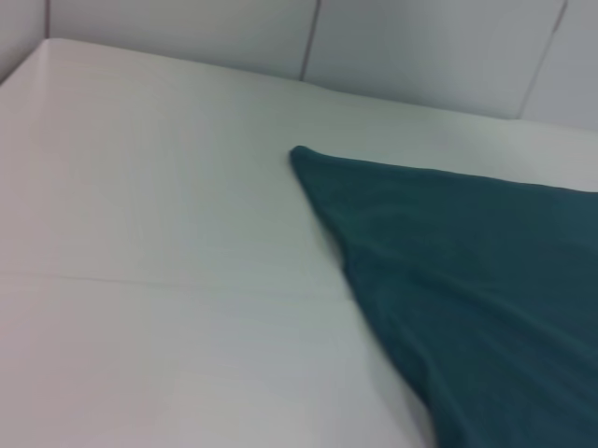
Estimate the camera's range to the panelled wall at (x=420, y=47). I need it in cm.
The depth is 91.8 cm.
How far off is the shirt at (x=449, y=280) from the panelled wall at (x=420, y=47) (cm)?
57.2 cm
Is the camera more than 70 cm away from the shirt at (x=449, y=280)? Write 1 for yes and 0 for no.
0
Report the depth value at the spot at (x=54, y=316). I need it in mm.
I'd estimate 328 mm.
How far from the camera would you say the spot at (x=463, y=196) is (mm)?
Estimated at 629 mm.
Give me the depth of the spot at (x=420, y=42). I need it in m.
The depth is 0.913 m.
